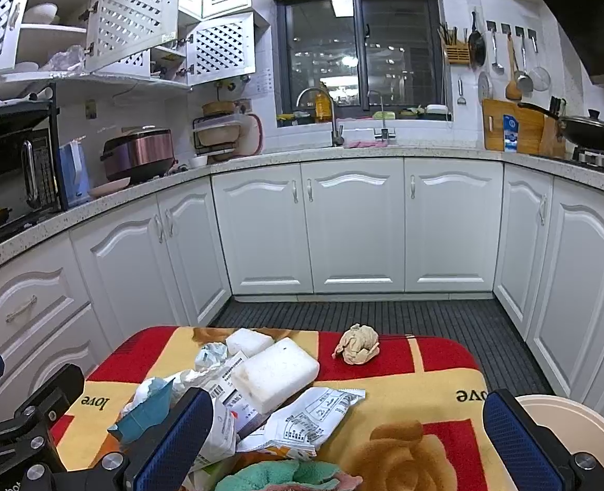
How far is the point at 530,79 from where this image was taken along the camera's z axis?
1.24m

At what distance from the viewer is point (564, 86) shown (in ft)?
3.67

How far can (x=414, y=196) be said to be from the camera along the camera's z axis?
137.8cm

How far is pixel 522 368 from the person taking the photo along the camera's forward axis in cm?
92.7

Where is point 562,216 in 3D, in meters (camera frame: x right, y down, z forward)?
(0.796, -0.132, 0.764)

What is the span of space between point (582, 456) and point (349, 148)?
1409 millimetres

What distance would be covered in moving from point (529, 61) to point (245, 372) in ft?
6.45

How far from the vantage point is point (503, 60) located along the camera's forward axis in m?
1.29

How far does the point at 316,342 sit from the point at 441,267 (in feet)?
3.92

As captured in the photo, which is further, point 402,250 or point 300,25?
point 300,25

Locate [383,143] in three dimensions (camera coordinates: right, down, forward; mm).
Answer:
(404, -542, 1585)

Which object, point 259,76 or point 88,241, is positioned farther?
point 259,76

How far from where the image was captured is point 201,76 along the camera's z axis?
5.185 ft

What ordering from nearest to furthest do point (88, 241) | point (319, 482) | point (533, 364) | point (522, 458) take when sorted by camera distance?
point (522, 458) → point (319, 482) → point (88, 241) → point (533, 364)

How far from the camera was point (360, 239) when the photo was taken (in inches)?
59.04

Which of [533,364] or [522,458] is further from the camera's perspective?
[533,364]

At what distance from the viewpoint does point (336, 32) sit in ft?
5.97

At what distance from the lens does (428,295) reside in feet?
4.99

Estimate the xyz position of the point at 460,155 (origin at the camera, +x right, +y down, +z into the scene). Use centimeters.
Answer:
(67.6, -42.5, 126.2)

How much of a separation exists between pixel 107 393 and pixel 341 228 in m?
1.25

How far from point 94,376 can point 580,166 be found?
1.22m

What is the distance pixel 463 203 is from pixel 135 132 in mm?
1464

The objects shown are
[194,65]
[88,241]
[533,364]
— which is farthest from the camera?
[194,65]
